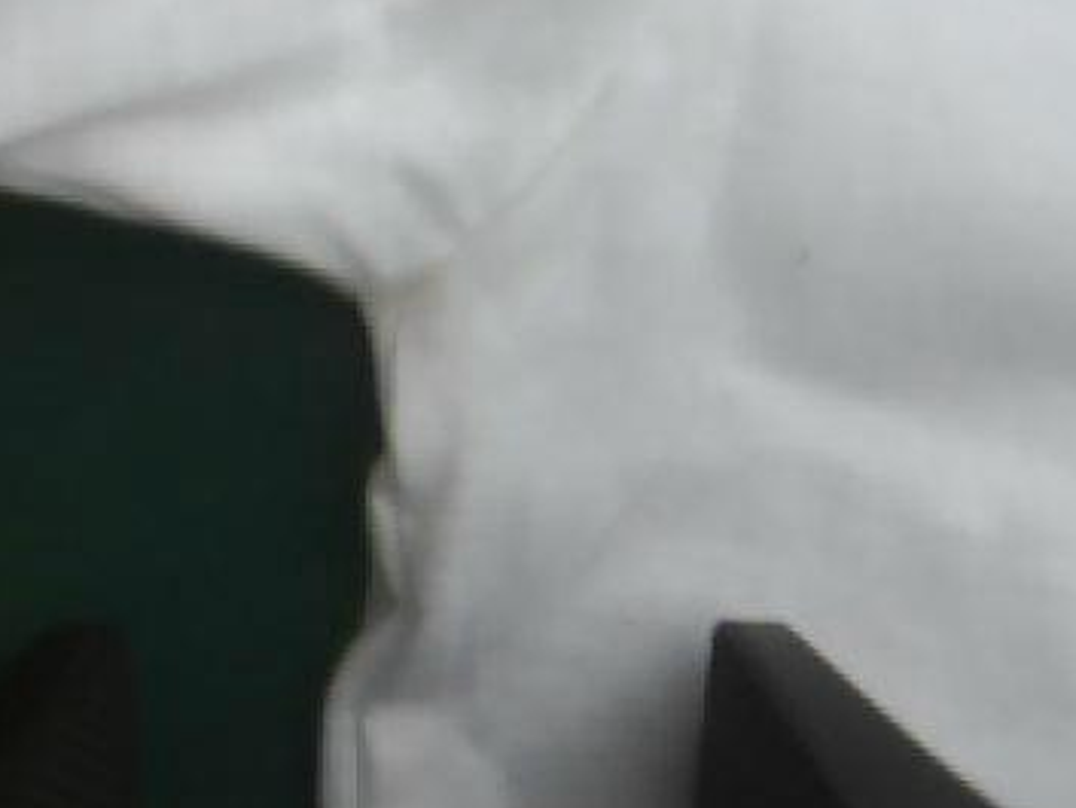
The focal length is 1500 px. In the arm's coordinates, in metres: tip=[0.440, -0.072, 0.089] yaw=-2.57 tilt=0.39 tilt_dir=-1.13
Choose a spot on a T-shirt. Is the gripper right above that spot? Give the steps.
T-shirt: at (827, 102)
Where the gripper would land: (429, 721)
Offset right in the picture ≈ 0.034 m
Offset up in the picture ≈ 0.049 m
Picture right, in the arm's axes = (cos(yaw), sin(yaw)) = (cos(-2.57), sin(-2.57)) = (-0.841, -0.541)
Picture up, in the arm's axes = (-sin(yaw), cos(yaw)) = (0.541, -0.841)
Move = offset right · picture right + offset up · picture up = 0.034 · (-0.841, -0.541) + 0.049 · (0.541, -0.841) = (-0.002, -0.060) m
New position = tip + move = (0.440, -0.072) + (-0.002, -0.060) = (0.438, -0.132) m
Distance to move = √((-0.002)² + (-0.060)²) = 0.060 m
Lined up (within 0.02 m)? 0.060 ≥ 0.02, so no
